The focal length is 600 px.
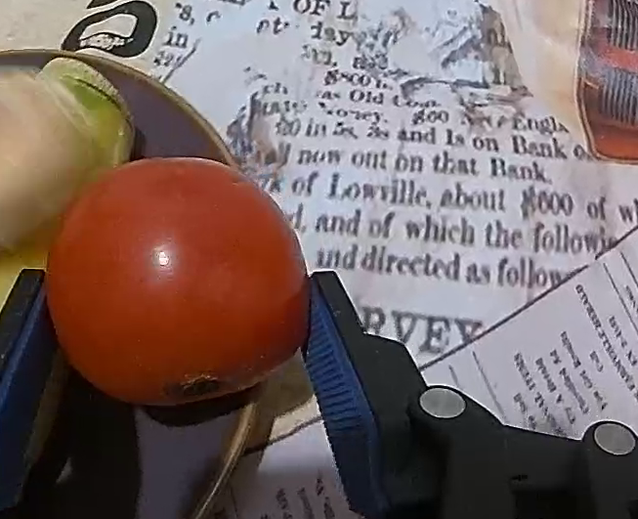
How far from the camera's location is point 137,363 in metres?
0.099

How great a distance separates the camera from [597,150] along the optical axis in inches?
6.93

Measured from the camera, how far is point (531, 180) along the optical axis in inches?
6.73

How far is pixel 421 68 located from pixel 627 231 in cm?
9.2

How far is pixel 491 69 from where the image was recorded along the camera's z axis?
0.199 meters

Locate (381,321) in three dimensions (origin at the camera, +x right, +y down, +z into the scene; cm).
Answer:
(1.6, 1.6, 15.4)

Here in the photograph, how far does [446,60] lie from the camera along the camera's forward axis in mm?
204

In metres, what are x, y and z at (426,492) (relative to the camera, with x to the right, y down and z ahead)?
(0.016, 0.032, 0.077)

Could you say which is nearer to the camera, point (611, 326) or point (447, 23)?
point (611, 326)

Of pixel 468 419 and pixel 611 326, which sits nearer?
pixel 468 419

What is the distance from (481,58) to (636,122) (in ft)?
0.200

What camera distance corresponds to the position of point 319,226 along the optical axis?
17.0 centimetres

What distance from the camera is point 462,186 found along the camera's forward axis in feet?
0.564

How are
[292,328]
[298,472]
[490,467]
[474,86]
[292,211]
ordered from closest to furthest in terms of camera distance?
[490,467] < [292,328] < [298,472] < [292,211] < [474,86]

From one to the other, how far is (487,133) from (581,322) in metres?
0.066

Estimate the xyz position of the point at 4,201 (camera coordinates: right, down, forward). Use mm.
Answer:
(-65, -10, 112)

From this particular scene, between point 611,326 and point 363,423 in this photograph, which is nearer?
point 363,423

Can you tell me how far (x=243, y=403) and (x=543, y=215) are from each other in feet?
0.321

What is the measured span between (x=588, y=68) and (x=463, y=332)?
109 millimetres

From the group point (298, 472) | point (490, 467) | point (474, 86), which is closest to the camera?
point (490, 467)

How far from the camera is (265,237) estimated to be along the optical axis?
0.108 meters

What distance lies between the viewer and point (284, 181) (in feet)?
0.583
